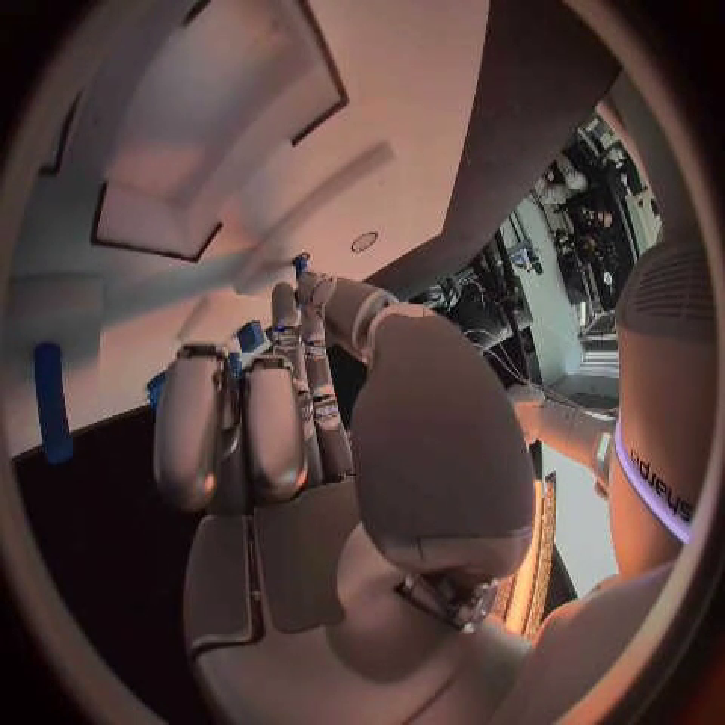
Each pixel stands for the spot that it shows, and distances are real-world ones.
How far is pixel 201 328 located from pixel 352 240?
0.426 feet

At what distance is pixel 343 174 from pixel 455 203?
141 mm

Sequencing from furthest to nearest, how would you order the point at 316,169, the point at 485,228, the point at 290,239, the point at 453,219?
the point at 485,228, the point at 453,219, the point at 290,239, the point at 316,169

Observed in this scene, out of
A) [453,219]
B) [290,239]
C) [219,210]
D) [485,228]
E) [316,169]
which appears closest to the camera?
[219,210]

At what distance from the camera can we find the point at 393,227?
155 millimetres

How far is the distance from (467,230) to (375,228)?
0.663 ft

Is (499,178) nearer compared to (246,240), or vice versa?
(246,240)

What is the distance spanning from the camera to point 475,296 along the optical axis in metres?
1.262

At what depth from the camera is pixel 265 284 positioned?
131 mm

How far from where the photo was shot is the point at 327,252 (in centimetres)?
13.7

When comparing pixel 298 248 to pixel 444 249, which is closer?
pixel 298 248

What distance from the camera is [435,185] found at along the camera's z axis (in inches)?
4.78

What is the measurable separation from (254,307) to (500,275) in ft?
2.129

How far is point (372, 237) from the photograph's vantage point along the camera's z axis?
0.150 metres

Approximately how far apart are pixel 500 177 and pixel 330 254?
18.4 centimetres

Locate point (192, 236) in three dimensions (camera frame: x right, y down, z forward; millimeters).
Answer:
(-54, -33, 49)

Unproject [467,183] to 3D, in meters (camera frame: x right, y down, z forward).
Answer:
(0.097, -0.125, 0.135)

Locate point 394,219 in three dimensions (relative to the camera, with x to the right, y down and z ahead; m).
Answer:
(0.030, -0.090, 0.144)

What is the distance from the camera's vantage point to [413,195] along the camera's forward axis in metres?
0.124

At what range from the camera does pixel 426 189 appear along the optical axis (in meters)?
0.123

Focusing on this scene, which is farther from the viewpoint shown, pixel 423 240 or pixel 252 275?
pixel 423 240

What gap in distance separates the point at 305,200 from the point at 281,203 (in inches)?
0.48

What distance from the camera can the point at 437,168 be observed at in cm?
10.4
